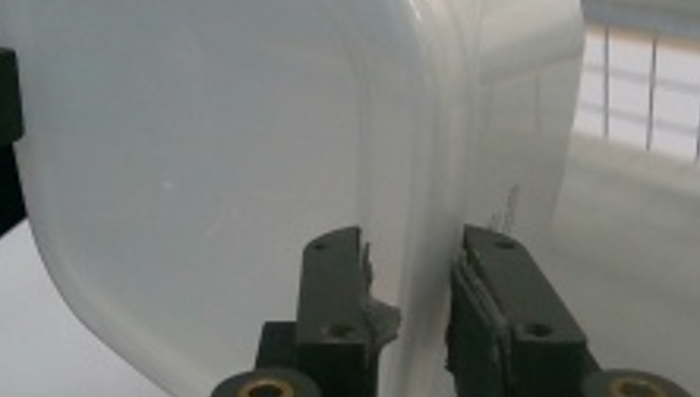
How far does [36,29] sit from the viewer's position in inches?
6.35

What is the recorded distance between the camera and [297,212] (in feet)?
0.417

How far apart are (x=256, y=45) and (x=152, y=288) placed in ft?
0.262

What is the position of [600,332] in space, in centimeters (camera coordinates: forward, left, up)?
(30.1, -11.2, -6.0)

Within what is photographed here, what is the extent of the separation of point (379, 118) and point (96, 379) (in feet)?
1.117

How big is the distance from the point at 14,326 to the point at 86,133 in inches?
12.73

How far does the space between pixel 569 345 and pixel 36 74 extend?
0.475ft

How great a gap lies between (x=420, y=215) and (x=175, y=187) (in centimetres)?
7.8

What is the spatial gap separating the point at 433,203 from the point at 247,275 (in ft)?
0.208

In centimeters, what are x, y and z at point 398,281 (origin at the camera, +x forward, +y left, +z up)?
(10.2, -0.7, -1.3)

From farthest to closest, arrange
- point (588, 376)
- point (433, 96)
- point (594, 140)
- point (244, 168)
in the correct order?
point (594, 140) > point (244, 168) > point (433, 96) > point (588, 376)

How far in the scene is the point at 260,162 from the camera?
131 mm

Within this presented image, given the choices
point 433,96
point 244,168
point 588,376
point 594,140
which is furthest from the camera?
point 594,140

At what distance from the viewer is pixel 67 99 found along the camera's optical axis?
0.166m

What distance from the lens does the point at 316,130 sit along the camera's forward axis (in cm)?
11.3

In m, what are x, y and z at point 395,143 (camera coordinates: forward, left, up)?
(0.097, -0.006, 0.008)

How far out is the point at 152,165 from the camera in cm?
15.9

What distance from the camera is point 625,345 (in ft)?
0.964

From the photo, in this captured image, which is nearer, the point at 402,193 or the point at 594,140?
the point at 402,193

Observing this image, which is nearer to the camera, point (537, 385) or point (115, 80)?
point (537, 385)

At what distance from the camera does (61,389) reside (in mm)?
385

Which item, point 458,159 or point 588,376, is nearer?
point 588,376

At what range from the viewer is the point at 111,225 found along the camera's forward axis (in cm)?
17.2
